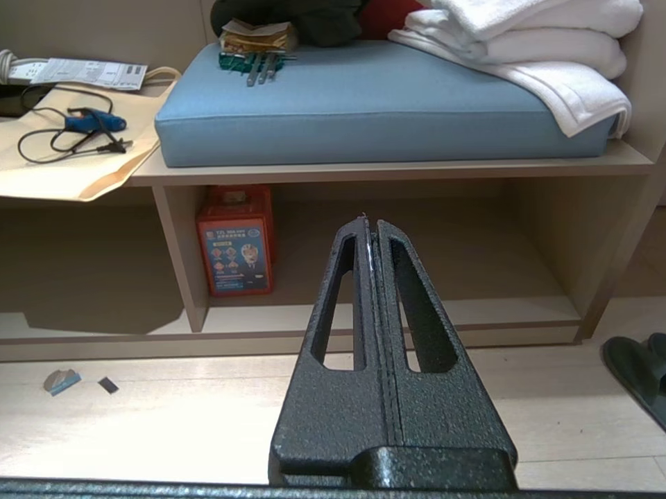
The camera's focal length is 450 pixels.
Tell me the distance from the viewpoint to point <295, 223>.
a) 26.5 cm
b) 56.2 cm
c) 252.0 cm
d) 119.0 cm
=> d)
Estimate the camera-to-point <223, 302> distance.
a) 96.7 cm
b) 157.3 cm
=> a)
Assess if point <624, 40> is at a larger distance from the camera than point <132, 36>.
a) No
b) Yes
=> a)
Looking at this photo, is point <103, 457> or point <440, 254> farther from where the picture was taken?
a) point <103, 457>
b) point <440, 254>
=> b)
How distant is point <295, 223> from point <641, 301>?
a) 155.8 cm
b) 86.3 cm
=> b)
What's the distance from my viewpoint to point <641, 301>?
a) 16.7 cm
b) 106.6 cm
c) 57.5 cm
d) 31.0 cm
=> b)
